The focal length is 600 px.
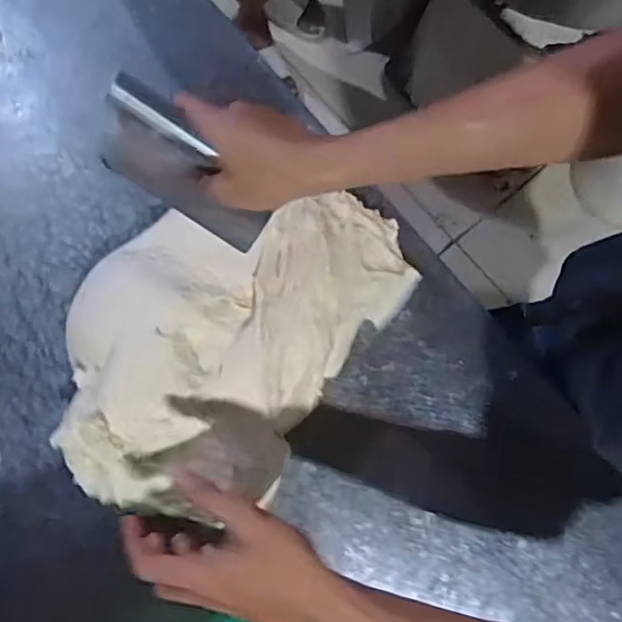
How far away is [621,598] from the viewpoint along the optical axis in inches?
22.49

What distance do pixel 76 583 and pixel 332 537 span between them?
0.259 meters

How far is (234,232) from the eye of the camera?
52.6 centimetres

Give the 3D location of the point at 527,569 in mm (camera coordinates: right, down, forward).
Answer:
(210, 250, 573)

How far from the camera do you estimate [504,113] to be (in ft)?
1.258

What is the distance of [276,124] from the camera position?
0.423 meters

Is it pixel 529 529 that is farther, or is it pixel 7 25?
pixel 7 25

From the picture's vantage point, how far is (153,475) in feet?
1.698

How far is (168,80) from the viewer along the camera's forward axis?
0.668 metres

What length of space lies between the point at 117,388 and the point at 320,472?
0.214 metres

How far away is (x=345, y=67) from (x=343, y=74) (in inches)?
0.72

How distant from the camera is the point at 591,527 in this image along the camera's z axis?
1.918 feet

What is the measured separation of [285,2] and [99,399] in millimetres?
1310

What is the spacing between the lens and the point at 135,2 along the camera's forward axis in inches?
27.32

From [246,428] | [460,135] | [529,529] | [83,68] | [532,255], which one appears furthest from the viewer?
[532,255]

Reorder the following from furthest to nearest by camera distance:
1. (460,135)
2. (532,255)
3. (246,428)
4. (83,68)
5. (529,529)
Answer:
(532,255)
(83,68)
(529,529)
(246,428)
(460,135)

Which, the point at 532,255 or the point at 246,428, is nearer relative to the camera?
the point at 246,428

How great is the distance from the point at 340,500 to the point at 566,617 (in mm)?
239

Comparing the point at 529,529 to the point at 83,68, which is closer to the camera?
the point at 529,529

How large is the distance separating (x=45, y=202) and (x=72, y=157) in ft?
0.184

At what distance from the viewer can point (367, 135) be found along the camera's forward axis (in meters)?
0.402

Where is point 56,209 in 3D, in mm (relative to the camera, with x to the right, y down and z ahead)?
(-271, -108, 641)

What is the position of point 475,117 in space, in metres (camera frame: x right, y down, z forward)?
(0.107, -0.125, 0.388)
